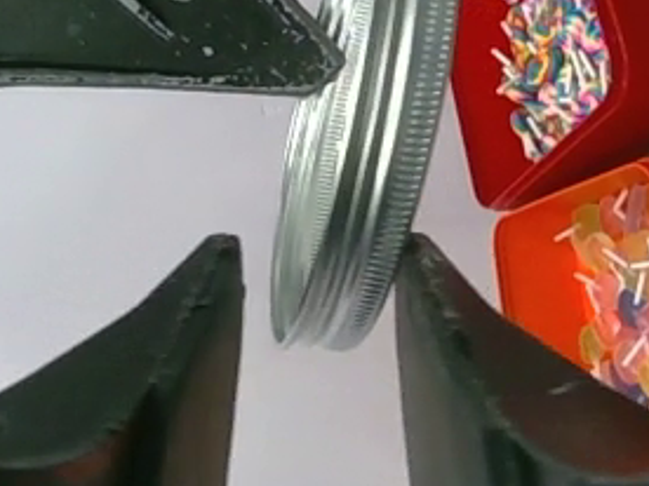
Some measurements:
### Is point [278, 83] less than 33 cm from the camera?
Yep.

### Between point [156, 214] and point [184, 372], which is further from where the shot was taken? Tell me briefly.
Looks like point [156, 214].

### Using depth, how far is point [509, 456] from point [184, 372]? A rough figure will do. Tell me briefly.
Around 4 cm, point to point.

